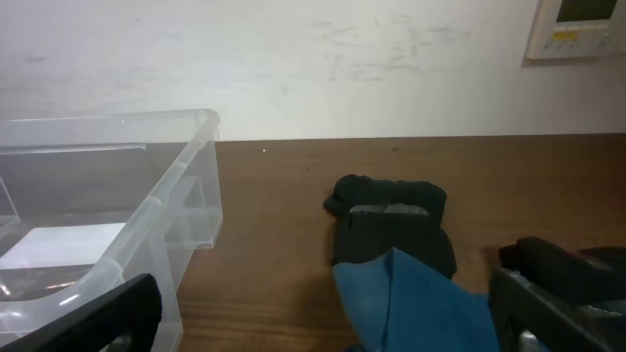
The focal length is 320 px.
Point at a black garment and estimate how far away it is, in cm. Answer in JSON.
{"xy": [359, 191], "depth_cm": 40.3}
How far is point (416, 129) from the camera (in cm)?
60.8
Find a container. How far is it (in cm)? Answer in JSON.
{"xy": [111, 200], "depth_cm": 43.5}
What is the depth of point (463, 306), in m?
0.202
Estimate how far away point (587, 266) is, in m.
0.249
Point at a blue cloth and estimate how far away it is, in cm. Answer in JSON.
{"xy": [412, 312], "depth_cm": 20.0}
